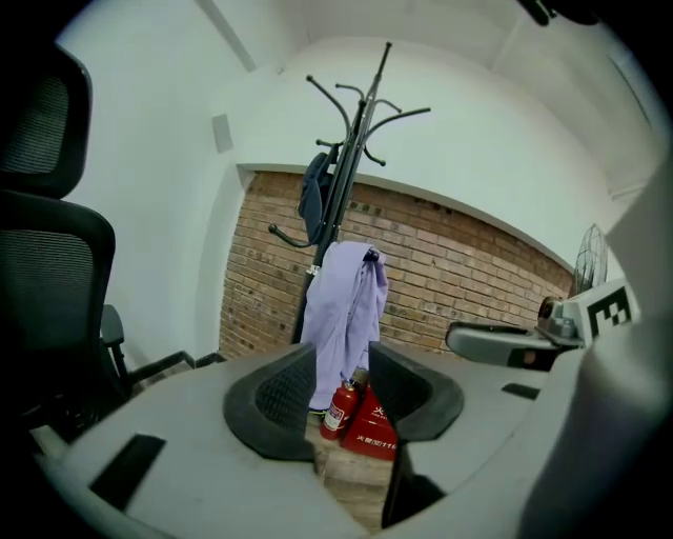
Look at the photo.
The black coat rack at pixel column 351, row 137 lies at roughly thirty-six centimetres from the camera.
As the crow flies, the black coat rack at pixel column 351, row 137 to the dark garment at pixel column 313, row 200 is twenty-two centimetres.
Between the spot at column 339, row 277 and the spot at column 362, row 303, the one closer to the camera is the spot at column 339, row 277.
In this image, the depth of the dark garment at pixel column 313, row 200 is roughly thirty-six centimetres.
